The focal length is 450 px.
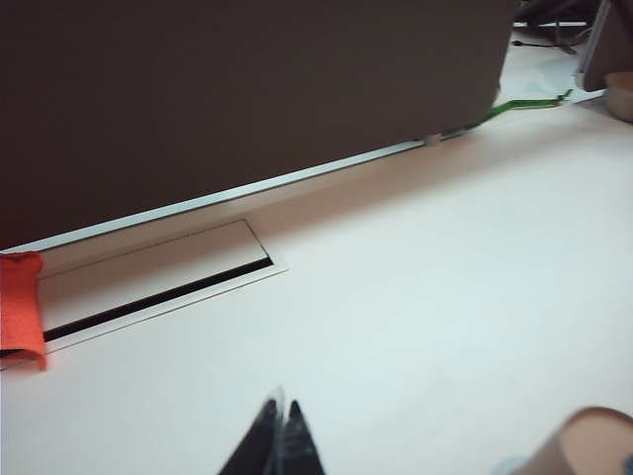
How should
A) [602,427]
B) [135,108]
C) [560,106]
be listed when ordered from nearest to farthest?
[602,427]
[135,108]
[560,106]

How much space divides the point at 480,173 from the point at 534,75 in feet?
1.387

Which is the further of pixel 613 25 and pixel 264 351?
pixel 613 25

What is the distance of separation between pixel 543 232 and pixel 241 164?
0.351 metres

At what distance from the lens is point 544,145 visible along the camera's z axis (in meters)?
0.664

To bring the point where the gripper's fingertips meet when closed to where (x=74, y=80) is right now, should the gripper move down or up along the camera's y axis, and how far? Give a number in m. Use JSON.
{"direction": "up", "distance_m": 0.175}

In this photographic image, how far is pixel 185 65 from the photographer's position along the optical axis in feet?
1.398

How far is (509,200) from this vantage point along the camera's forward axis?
556 mm

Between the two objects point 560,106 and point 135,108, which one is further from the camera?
point 560,106

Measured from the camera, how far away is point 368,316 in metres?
0.411

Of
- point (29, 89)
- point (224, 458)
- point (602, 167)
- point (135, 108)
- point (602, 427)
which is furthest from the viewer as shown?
point (602, 167)

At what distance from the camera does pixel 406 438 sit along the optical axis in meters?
0.322

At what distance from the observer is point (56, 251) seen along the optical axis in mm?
484

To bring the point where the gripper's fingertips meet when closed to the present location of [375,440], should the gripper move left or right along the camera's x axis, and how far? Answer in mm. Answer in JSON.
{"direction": "right", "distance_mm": 45}

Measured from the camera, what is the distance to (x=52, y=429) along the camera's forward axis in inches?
12.94

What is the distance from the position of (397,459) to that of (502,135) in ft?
1.777

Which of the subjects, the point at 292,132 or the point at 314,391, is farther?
the point at 292,132

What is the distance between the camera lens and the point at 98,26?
14.74 inches

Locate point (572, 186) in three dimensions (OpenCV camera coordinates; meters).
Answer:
(0.316, -0.067, 0.578)

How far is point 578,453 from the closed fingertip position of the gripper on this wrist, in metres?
0.200

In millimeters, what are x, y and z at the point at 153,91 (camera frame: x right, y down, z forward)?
(-162, -139, 427)

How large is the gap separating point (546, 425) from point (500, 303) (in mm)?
120

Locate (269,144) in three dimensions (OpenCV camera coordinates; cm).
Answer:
(-6.5, -10.9, 52.3)

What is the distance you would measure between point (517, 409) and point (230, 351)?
231mm

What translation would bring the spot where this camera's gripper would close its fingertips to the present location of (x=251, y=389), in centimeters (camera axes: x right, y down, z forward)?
(-4.8, 8.0, 25.9)

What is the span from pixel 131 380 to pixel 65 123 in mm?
236

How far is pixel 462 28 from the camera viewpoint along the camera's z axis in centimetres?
55.6
